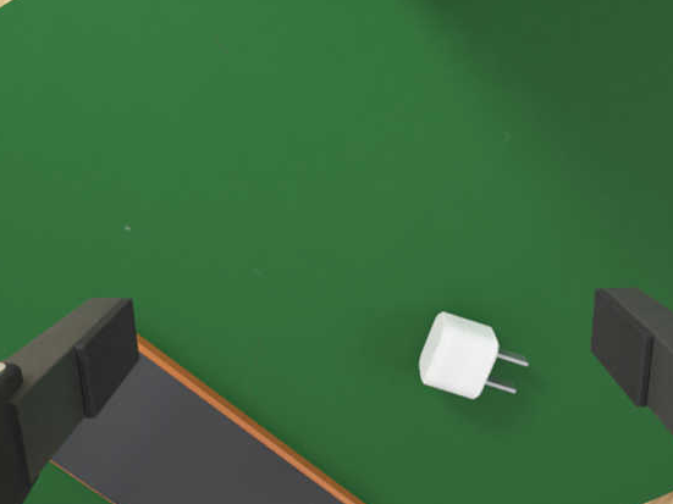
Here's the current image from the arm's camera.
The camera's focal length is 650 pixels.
**Question:** Give the 3D distance separating the phone at <204, 466> and the plug at <463, 356>. Use a full sentence.
**Answer:** Between the phone at <204, 466> and the plug at <463, 356>, the distance is 12.4 cm.

**Question:** What is the distance between the camera and the phone at <204, 466>? Tell me briefly.
**Answer:** The camera depth at the phone at <204, 466> is 28.4 cm.

**Question:** What's the z-distance of the plug at <463, 356> from the camera? Use a full sentence.
**Answer:** The estimated depth of the plug at <463, 356> from the camera is 24.7 cm.

